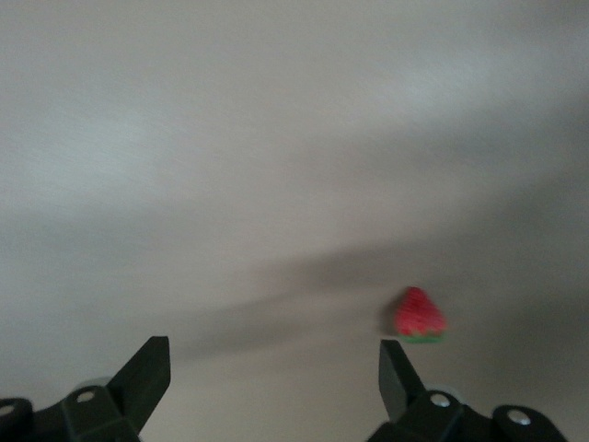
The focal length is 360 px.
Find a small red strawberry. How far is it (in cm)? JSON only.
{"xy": [420, 322], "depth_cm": 23.3}
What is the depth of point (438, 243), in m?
0.242
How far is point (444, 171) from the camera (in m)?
0.232
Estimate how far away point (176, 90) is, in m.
0.219
